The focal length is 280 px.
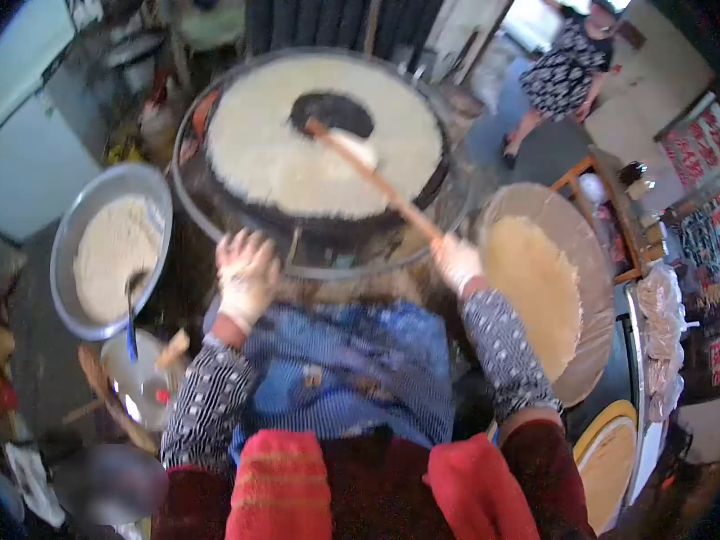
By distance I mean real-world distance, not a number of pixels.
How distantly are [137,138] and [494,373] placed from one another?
1.47m

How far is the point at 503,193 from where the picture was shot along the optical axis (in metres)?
0.77

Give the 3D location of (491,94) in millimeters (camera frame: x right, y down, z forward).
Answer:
(880, -1166, 1413)

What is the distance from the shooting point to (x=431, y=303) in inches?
42.29

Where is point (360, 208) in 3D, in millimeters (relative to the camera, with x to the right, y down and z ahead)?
(2, -123, 540)

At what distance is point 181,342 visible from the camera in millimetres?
379

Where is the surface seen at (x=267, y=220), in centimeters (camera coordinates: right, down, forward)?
(-18.3, -9.7, 52.3)

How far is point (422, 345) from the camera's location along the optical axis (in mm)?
602

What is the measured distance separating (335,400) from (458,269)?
32.1 centimetres

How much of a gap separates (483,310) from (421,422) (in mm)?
236

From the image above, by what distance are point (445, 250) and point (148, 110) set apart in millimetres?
1281

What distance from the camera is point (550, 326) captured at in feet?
2.86

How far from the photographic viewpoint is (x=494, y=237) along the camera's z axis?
0.96 meters

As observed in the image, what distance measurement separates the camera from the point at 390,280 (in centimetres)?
108.0

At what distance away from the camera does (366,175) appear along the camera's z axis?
1.819ft

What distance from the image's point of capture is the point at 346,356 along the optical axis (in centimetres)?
53.5

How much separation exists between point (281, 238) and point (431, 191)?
1.136ft
